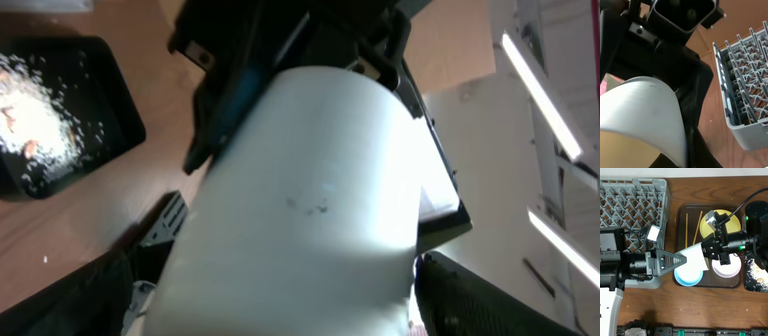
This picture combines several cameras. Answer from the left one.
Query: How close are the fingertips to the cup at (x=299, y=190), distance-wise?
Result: 2.8 centimetres.
